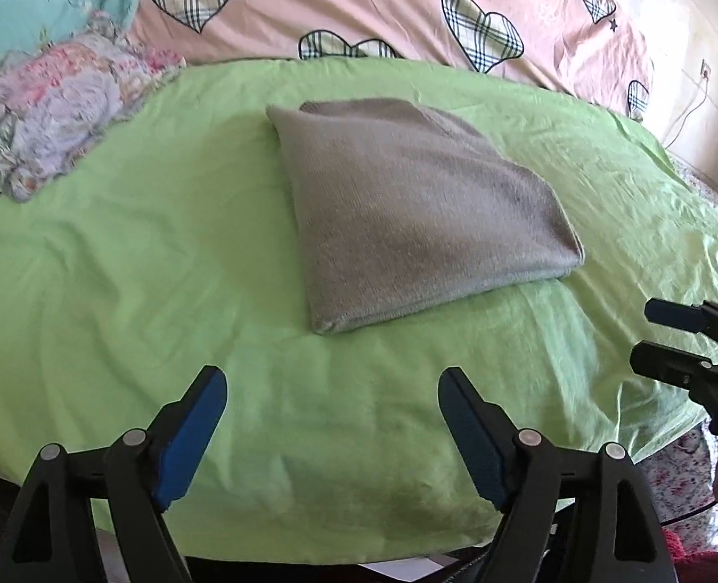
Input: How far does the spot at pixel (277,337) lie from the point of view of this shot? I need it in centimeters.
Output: 19.0 cm
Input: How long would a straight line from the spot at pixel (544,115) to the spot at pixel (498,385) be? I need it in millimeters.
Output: 600 mm
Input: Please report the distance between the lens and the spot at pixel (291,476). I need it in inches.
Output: 5.7 in
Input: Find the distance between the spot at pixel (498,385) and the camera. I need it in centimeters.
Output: 18.6 cm
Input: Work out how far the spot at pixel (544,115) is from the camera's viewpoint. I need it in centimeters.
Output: 51.7 cm
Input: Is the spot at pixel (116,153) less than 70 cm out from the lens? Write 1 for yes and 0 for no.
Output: 1
